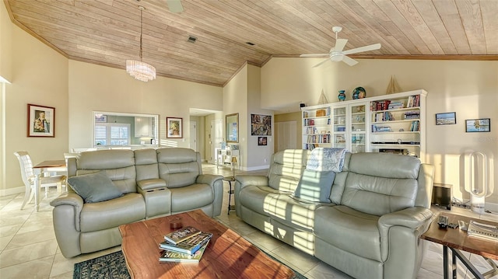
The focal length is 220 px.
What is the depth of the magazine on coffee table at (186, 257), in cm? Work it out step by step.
Opposite edges: (158, 260), (205, 250)
Actual size ≈ 31.3 cm
Size in the image = √((205 - 158)² + (260 - 250)²) = 48 px
Depth = focal length · actual size / size in the image = 220 · 31.3 / 48 = 143.5 cm
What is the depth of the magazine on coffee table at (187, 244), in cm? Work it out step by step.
Opposite edges: (159, 247), (212, 235)
Actual size ≈ 38.1 cm
Size in the image = √((212 - 159)² + (247 - 235)²) = 54 px
Depth = focal length · actual size / size in the image = 220 · 38.1 / 54 = 155.2 cm
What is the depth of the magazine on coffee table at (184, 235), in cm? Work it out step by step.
Opposite edges: (167, 241), (196, 228)
Actual size ≈ 24.2 cm
Size in the image = √((196 - 167)² + (241 - 228)²) = 32 px
Depth = focal length · actual size / size in the image = 220 · 24.2 / 32 = 166.4 cm
